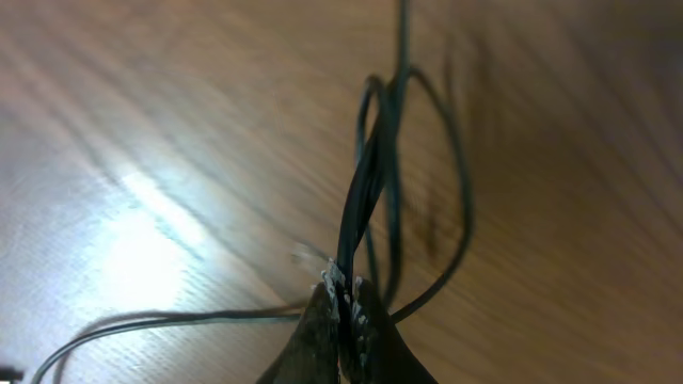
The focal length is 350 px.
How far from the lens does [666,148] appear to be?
20.6cm

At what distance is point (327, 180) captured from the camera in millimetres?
208

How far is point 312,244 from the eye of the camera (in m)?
0.21

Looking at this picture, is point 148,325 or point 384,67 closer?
point 384,67

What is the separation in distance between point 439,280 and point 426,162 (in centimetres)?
7.6

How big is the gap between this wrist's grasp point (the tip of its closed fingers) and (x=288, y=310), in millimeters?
138

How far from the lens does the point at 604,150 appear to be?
20.6cm

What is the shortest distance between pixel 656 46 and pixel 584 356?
7.79 inches

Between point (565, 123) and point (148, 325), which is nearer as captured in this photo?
point (565, 123)

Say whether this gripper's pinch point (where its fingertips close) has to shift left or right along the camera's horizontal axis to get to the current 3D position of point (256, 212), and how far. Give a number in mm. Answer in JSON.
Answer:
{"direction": "left", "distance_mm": 49}

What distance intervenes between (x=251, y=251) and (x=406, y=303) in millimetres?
104

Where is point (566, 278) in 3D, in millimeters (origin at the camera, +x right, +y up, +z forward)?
(146, -57, 220)

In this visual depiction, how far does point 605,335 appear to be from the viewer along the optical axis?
0.23 metres

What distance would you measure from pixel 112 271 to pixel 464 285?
22.3cm

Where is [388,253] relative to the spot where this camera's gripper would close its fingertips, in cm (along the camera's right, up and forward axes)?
(3.2, -0.5, 12.1)

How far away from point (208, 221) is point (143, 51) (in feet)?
0.34

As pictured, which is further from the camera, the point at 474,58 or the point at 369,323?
the point at 474,58

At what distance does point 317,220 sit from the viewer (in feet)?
0.70

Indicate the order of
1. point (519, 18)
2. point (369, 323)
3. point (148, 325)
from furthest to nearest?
point (148, 325) → point (519, 18) → point (369, 323)

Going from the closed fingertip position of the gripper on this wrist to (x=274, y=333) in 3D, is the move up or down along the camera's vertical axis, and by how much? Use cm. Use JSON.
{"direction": "down", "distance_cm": 5.9}

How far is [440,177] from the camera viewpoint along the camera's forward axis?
0.21 meters

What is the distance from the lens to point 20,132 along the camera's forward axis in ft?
0.66

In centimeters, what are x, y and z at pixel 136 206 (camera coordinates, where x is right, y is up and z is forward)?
(-12.3, -1.0, 20.9)

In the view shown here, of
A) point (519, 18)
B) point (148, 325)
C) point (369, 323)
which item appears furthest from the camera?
point (148, 325)

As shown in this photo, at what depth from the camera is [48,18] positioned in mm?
190

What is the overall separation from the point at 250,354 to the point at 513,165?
206mm

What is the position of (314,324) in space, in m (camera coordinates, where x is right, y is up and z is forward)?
(-0.005, -0.027, 0.069)
